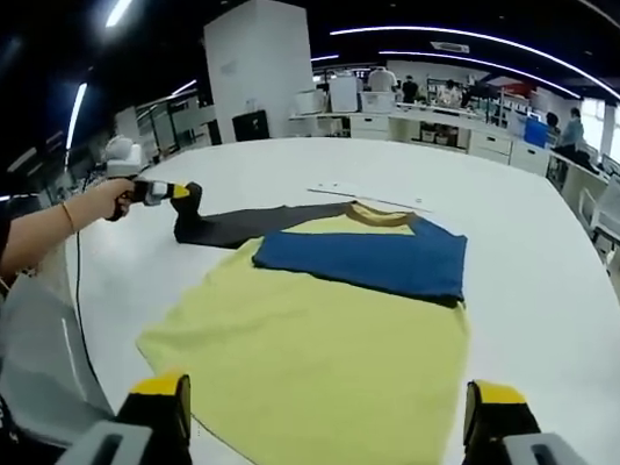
Input: Please determine whether the flat yellow garment at 311,365 is closer to the camera than the soft dark sleeve at 230,223.
Output: Yes.
Input: Report the depth value at the point at 273,369.
Output: 209 millimetres.
Input: Which one is closer to the lens, the point at 280,348 or the point at 321,126, in this image?
Output: The point at 280,348.
Input: What's the distance to the point at 266,464 from the camera position?
Output: 128 millimetres.
